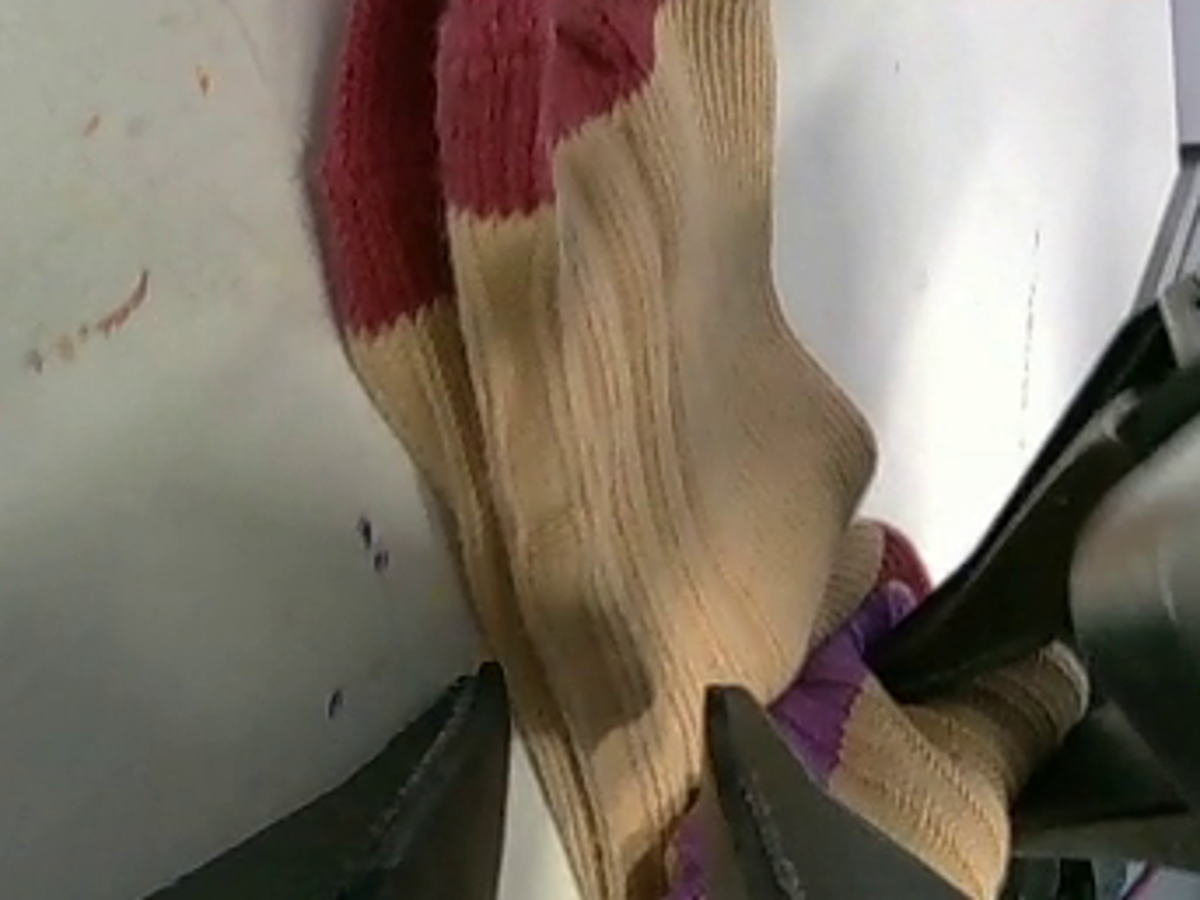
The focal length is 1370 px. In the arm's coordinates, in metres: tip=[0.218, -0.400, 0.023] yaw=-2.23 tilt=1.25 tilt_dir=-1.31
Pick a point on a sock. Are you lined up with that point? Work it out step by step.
Sock: pixel (641, 457)
Where the gripper would land if it went straight down: (569, 705)
Gap right in the image ≈ 0.006 m
Gap up in the image ≈ 0.027 m
Image right, in the arm's axes = (cos(yaw), sin(yaw)) = (cos(-2.23), sin(-2.23)) = (-0.612, -0.790)
Image up, in the arm's axes = (-sin(yaw), cos(yaw)) = (0.790, -0.612)
Move = gap right * image right + gap up * image up = 0.006 * (-0.612, -0.790) + 0.027 * (0.790, -0.612) = (0.018, -0.021) m
Target = tip + move = (0.218, -0.400) + (0.018, -0.021) = (0.236, -0.421) m
Distance to move = sqrt(0.018^2 + (-0.021)^2) = 0.028 m
Lined up (within 0.02 m)? 0.028 >= 0.02, so no
